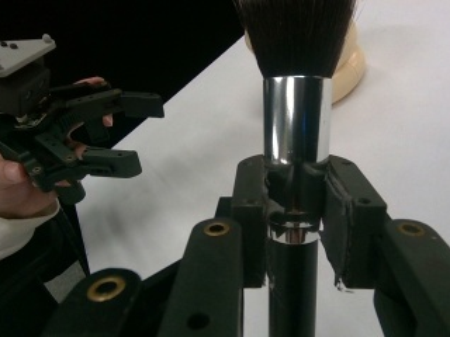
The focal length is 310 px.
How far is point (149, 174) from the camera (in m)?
0.399
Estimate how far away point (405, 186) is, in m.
0.222
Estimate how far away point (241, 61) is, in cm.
49.1
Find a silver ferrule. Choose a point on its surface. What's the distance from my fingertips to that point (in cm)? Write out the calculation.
Where the fingertips would meet: at (289, 186), depth ≈ 11.2 cm
Silver ferrule: at (297, 94), depth ≈ 8.5 cm
Ahead = object depth - fingertip depth = 8.5 - 11.2 = -2.7 cm
Right of the fingertips ≈ 0.0 cm
Down from the fingertips ≈ -2.7 cm
Total distance = sqrt(ahead^2 + right^2 + down^2) = sqrt((-2.7)^2 + 0.0^2 + (-2.7)^2) = 3.8 cm
